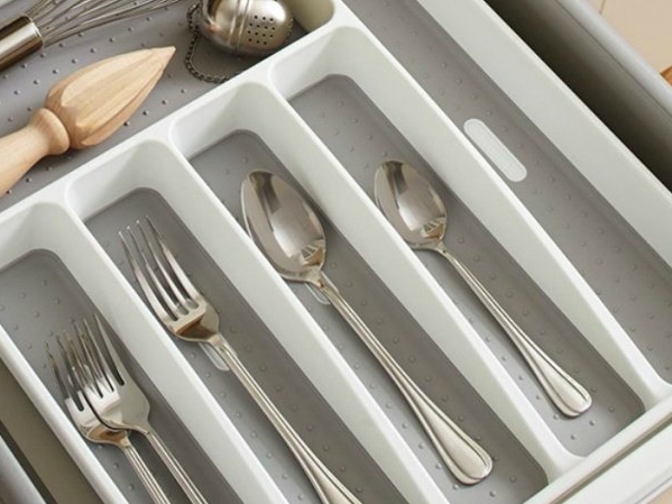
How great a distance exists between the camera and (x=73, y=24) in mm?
936

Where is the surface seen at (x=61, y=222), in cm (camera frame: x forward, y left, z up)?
(85, 16, 2)

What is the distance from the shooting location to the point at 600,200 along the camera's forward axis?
91 centimetres

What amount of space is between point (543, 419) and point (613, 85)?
0.21 metres

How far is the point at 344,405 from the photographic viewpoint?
812 mm

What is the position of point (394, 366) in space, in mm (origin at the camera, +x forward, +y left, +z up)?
(833, -33, -64)

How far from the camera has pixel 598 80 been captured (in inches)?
35.8

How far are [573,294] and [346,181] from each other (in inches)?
5.7

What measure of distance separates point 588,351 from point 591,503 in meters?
0.13

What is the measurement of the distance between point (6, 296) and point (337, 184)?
0.20 meters

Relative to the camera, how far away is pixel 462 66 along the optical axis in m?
0.95

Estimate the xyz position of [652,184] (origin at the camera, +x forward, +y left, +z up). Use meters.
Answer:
(0.87, -0.18, 0.04)

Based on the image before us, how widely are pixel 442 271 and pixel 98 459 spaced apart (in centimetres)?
23

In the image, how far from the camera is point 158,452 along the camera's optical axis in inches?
31.3

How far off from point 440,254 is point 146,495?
0.75 feet

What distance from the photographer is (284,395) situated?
2.72 feet

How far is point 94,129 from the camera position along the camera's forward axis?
2.85 ft

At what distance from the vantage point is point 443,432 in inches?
32.0
